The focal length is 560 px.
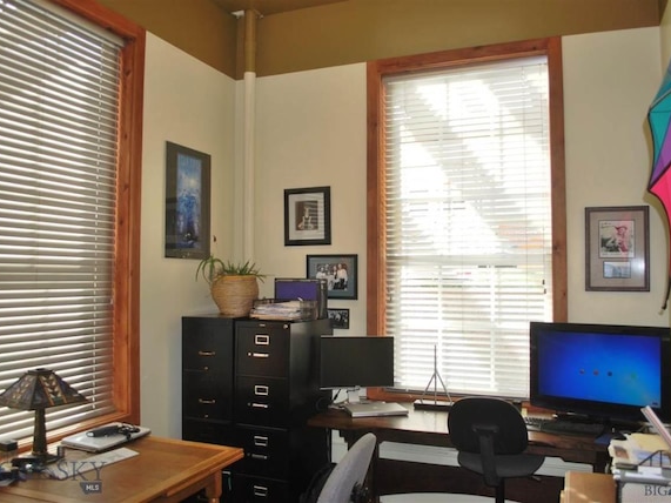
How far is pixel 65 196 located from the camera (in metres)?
2.76

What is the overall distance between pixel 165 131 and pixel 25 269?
3.96 ft

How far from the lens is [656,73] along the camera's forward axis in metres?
3.12

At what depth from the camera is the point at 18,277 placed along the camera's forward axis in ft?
8.22

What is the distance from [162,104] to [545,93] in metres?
2.29

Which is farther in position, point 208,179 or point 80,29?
point 208,179

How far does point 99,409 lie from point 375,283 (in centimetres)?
175

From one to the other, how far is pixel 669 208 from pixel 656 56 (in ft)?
7.47

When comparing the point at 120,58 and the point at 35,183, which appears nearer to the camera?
the point at 35,183

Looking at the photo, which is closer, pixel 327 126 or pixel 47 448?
pixel 47 448

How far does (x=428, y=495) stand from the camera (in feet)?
11.2

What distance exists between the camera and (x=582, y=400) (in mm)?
2909

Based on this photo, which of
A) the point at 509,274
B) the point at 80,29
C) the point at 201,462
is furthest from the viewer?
the point at 509,274

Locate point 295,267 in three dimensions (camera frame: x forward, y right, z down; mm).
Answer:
(3862, -273, 109)

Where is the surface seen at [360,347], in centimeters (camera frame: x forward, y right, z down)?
(331, 15, 56)

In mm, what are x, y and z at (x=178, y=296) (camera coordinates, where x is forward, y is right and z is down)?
(3441, -958, 275)

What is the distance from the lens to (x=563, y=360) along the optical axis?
9.76 feet

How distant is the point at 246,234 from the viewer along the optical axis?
3931mm

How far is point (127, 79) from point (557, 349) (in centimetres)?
276

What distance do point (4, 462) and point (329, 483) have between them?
133 cm

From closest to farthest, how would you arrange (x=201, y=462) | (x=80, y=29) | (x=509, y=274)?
(x=201, y=462) → (x=80, y=29) → (x=509, y=274)

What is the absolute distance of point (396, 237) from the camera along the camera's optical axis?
145 inches

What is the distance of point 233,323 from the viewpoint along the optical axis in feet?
10.7
